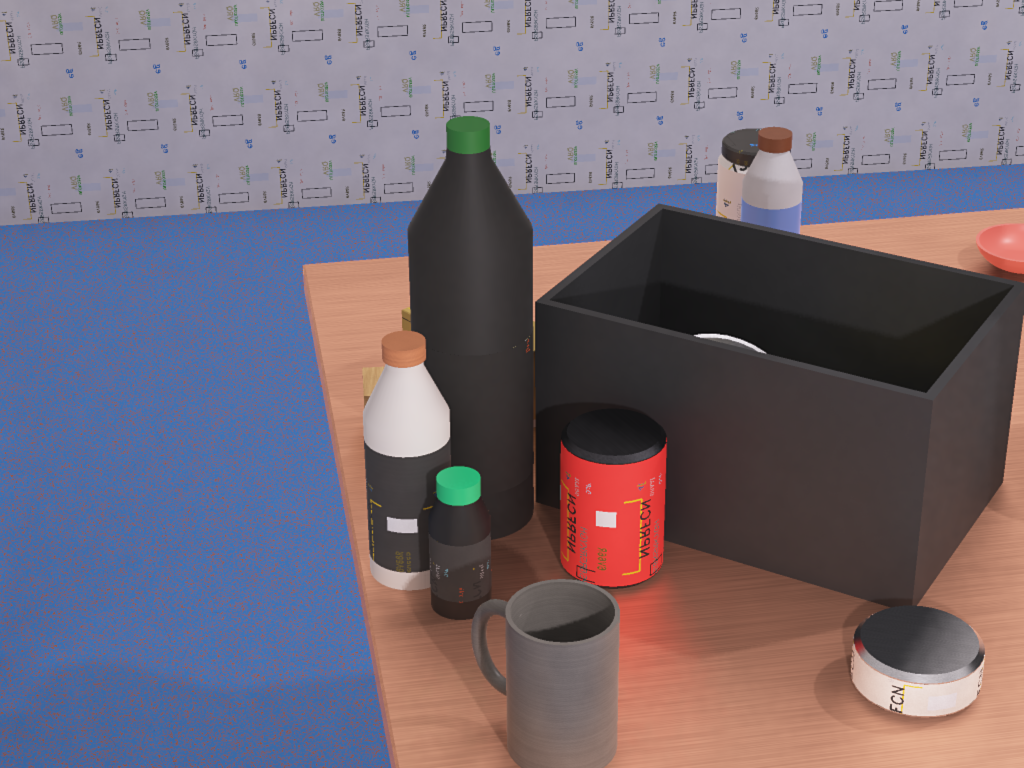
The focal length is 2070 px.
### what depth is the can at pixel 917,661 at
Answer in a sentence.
The camera is 134 centimeters from the can at pixel 917,661.

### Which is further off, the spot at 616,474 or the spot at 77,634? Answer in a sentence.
The more distant is the spot at 77,634.

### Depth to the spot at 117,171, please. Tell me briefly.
About 389 centimeters from the camera.

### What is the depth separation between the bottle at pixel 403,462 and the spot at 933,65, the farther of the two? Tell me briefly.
Approximately 258 centimeters.

